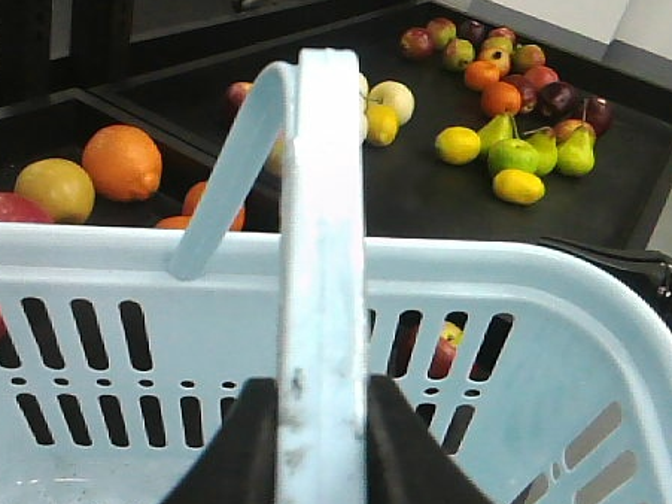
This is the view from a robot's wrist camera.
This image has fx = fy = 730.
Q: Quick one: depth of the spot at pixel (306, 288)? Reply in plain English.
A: About 0.113 m from the camera.
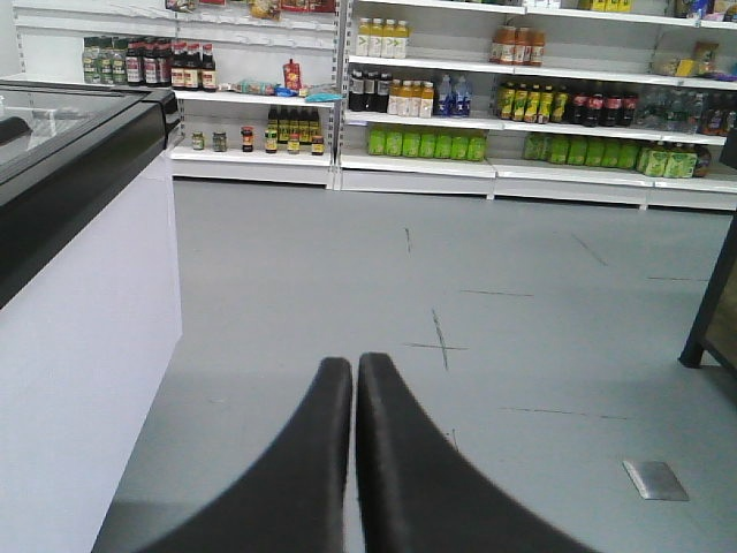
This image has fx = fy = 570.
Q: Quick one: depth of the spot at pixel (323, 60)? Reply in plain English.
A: About 3.349 m from the camera.
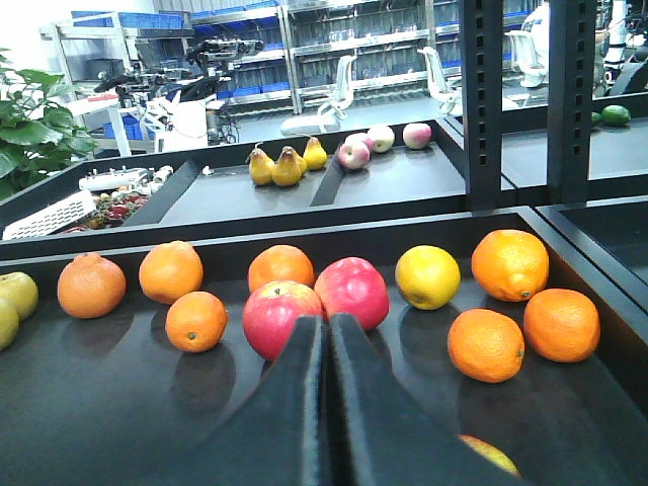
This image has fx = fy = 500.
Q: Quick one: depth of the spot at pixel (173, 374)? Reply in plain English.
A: About 0.614 m from the camera.
